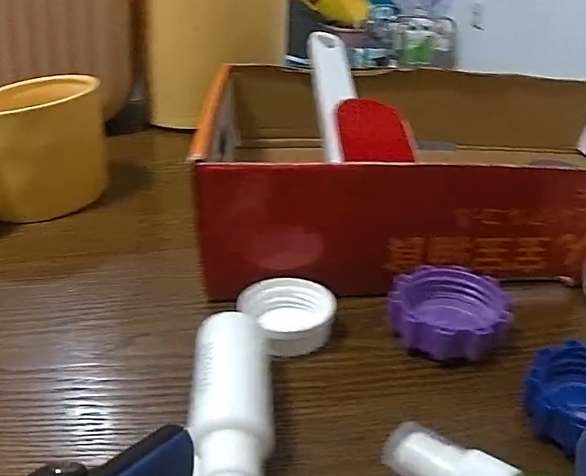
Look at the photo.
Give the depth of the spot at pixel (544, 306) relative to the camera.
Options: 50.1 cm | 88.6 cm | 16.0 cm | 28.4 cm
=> 28.4 cm
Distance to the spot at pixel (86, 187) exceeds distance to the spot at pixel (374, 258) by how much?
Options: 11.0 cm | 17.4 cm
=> 11.0 cm
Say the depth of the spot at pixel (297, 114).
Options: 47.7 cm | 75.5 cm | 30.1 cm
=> 47.7 cm
